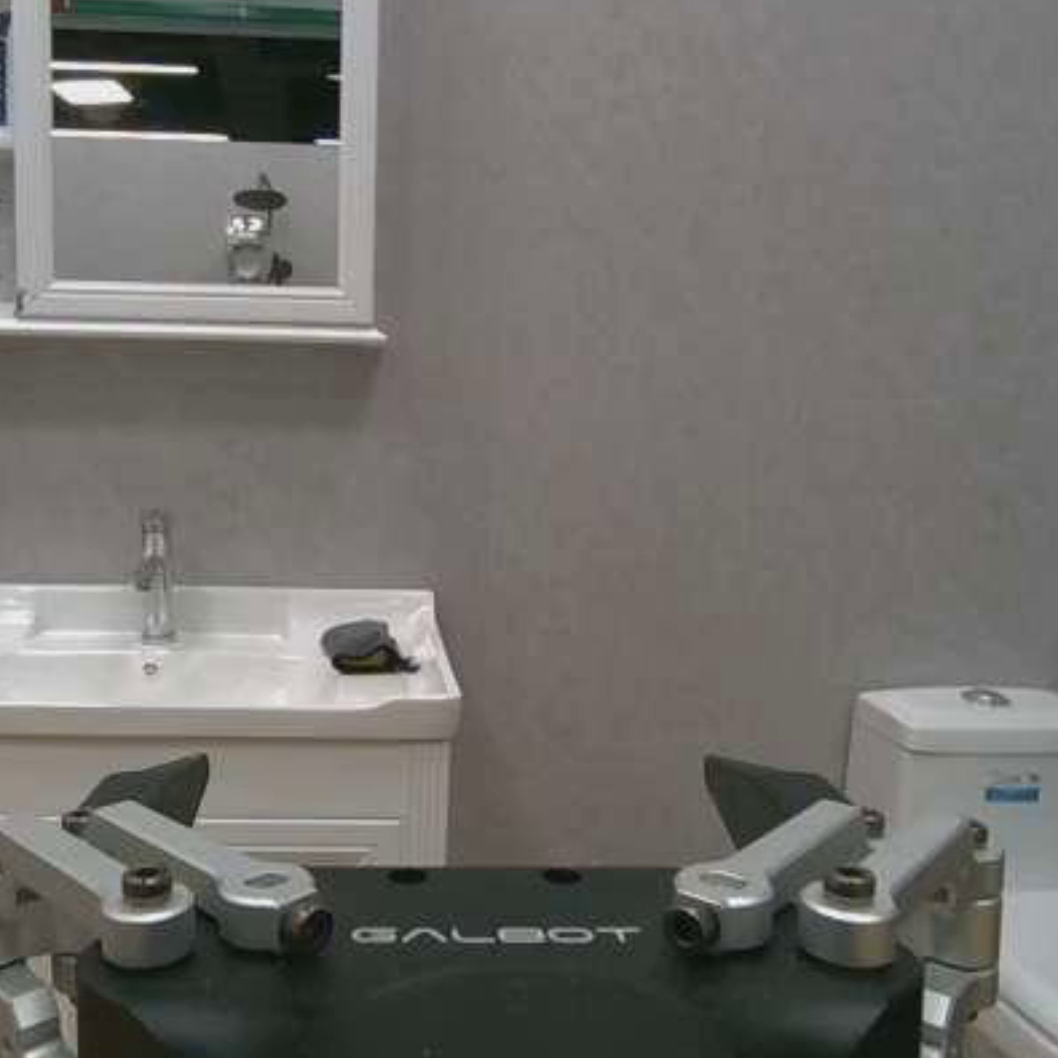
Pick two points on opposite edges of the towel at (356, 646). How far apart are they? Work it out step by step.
Physical size ≈ 10.3 cm
Edge pixels: (322, 646), (397, 646)
Size in pixels = 397 - 322 = 75 px
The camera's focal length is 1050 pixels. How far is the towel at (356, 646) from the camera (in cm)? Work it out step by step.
Distance from the camera = focal length · physical size / size in pixels = 1050 · 10.3 / 75 = 144.2 cm
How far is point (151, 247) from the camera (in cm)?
141.1
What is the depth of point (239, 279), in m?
1.422
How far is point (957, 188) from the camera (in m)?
1.534
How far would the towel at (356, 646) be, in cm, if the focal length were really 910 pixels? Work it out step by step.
Distance from the camera = focal length · physical size / size in pixels = 910 · 10.3 / 75 = 125.0 cm
